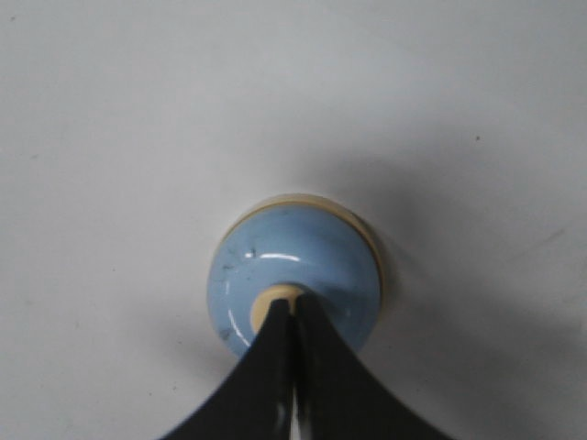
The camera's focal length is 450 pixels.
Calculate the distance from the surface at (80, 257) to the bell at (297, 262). 9.5 cm
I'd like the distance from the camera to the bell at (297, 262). 13.4 cm
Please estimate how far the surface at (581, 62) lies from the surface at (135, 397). 20.7 cm
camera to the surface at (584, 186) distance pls 16.0 cm
